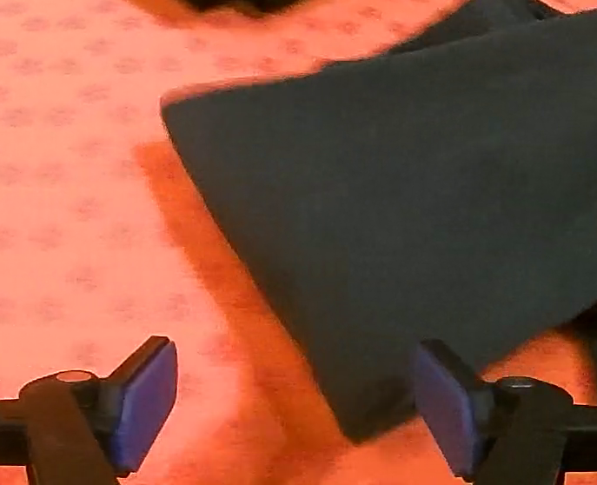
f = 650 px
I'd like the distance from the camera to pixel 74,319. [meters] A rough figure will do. 0.21
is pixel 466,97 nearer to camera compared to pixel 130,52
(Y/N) Y
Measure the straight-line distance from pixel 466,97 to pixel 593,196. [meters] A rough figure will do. 0.06
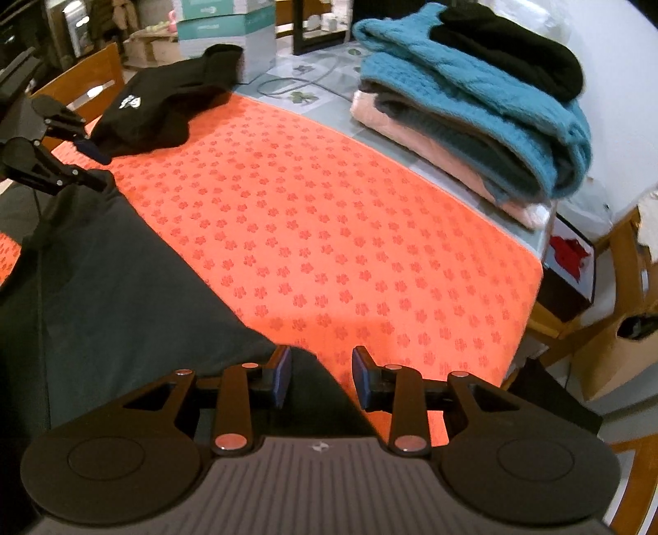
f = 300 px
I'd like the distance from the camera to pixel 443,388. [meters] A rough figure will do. 0.08
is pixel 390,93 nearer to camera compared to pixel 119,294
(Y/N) N
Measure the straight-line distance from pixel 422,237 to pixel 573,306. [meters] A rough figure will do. 0.62
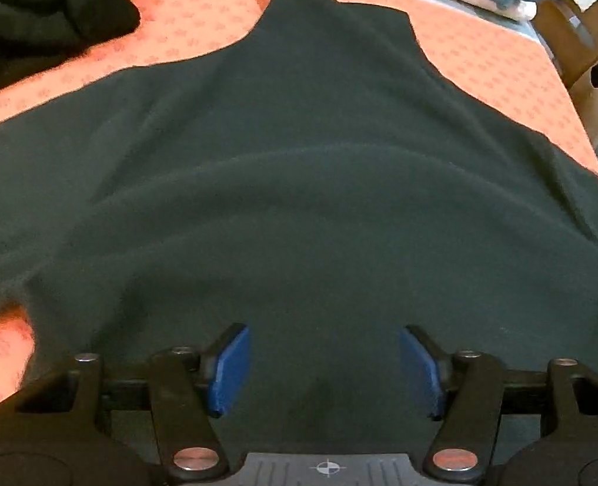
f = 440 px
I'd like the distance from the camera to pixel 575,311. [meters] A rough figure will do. 0.28
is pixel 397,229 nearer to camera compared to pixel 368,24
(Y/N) Y
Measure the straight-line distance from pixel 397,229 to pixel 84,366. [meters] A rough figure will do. 0.22
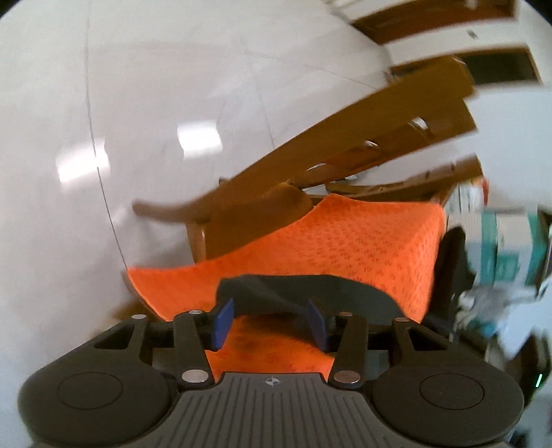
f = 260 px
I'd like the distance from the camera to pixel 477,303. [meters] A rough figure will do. 0.88
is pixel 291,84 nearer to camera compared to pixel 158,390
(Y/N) N
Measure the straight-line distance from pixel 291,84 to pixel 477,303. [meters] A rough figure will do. 1.51
